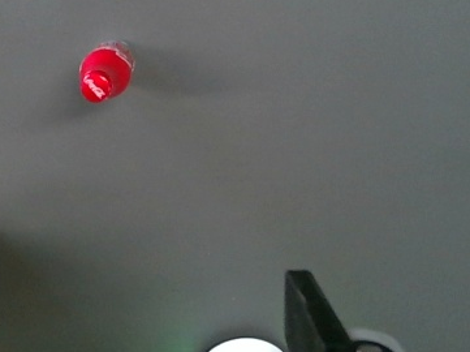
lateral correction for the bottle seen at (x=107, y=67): Left.
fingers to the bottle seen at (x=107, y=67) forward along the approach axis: 35.8 cm.
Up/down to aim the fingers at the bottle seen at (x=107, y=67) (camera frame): Up.
